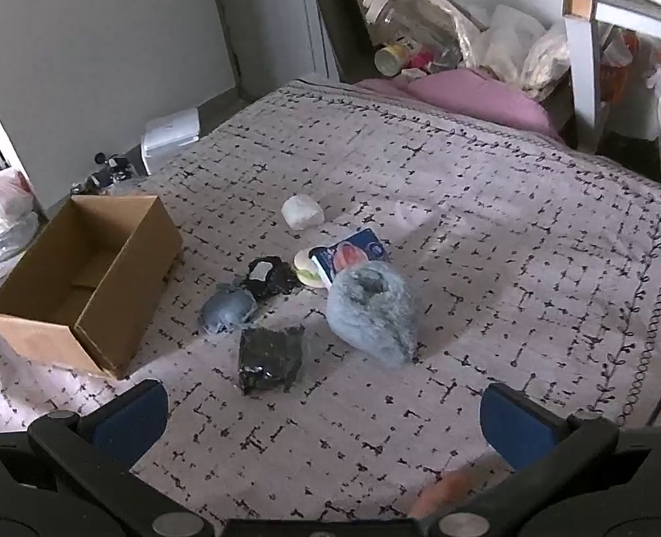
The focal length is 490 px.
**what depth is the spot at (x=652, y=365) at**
roughly 14.8 inches

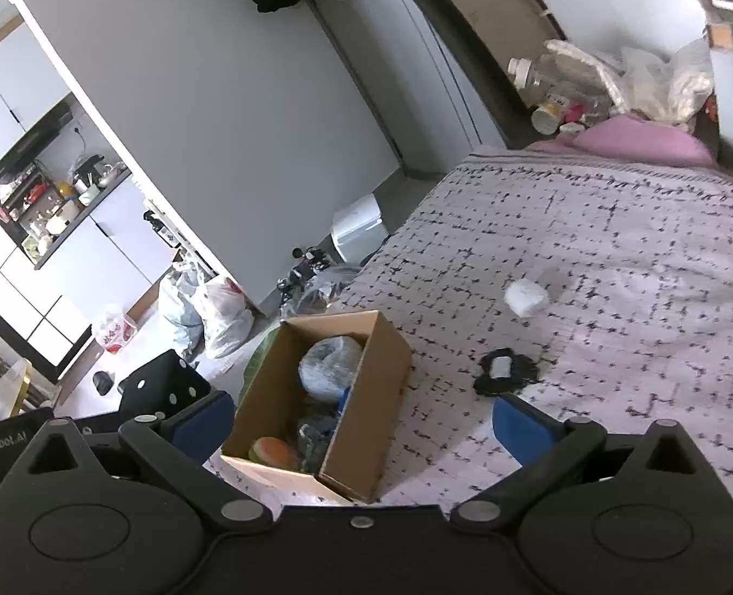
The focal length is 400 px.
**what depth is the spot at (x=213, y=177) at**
roughly 51.8 inches

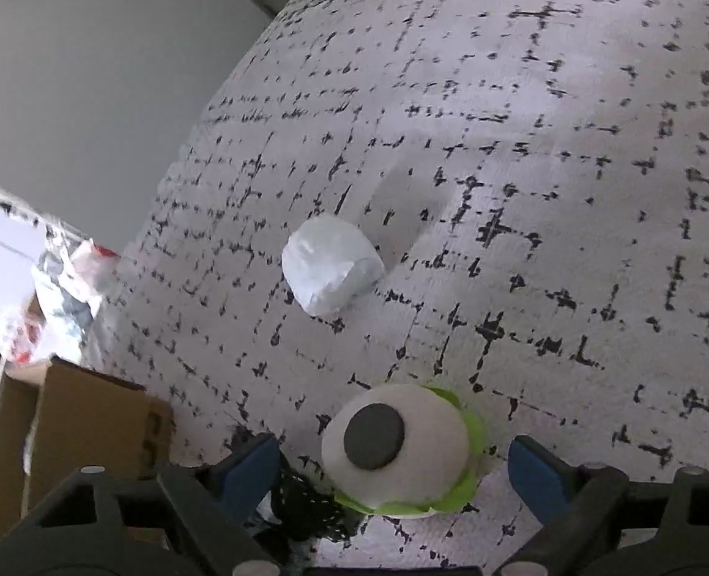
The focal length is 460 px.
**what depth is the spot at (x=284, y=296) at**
roughly 10.1 inches

